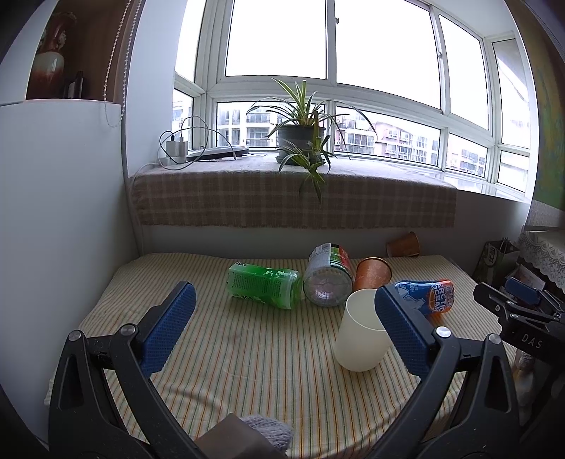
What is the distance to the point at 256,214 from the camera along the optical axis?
0.498 metres

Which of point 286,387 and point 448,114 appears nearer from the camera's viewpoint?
point 286,387

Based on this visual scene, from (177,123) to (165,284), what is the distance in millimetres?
797

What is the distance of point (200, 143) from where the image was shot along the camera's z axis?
1.070 meters

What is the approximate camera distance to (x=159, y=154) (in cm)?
58.8

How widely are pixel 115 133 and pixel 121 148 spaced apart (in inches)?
1.94

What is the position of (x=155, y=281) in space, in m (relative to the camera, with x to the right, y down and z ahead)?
(-0.255, 0.115, 0.371)

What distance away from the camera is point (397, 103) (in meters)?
1.064

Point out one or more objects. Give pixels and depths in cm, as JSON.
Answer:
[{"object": "striped sheet", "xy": [247, 352], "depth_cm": 25.6}, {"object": "green bottle", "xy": [265, 284], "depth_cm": 32.6}]

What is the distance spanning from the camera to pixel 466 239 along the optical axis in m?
0.565

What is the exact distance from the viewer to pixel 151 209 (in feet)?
1.561

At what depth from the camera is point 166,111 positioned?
23.53 inches

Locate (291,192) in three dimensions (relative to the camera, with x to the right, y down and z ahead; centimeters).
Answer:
(1.7, -7.0, 48.4)

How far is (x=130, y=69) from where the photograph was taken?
341 mm

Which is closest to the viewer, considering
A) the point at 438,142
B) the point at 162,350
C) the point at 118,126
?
the point at 162,350

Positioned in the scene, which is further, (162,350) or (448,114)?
(448,114)

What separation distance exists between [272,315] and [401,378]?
0.220m

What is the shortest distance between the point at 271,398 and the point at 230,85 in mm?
1272
